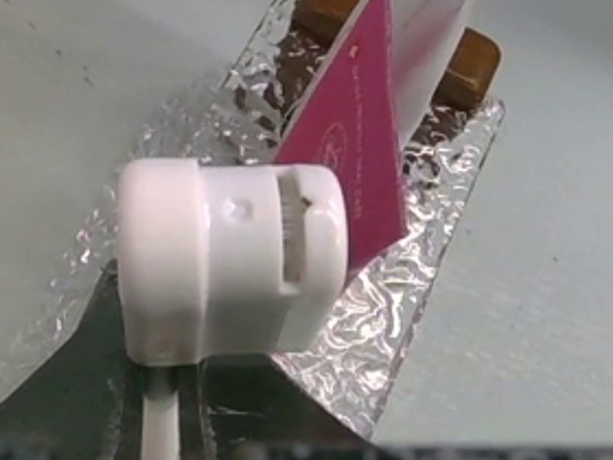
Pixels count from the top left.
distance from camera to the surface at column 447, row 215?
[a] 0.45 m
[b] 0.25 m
b
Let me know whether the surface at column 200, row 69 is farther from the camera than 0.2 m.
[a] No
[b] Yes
b
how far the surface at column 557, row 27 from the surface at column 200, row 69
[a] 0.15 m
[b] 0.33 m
a
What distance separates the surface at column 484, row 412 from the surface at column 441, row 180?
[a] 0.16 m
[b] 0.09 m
b
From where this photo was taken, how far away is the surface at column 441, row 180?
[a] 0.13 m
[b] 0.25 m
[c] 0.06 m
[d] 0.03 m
b
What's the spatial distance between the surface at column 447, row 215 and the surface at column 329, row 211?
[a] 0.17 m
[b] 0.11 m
a
